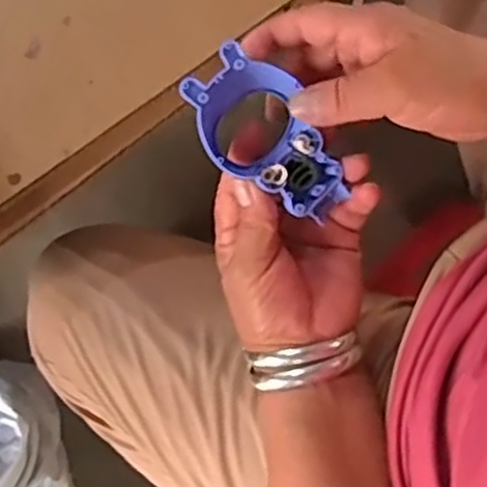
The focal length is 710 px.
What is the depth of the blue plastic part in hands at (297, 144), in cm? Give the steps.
Edges: (218, 51), (348, 197)
True span ≈ 10.3 cm
Apparent span = √((348 − 218)² + (197 − 51)²) = 195 px
Depth = focal length × true span ÷ apparent span = 710 × 10.3 ÷ 195 = 37.5 cm
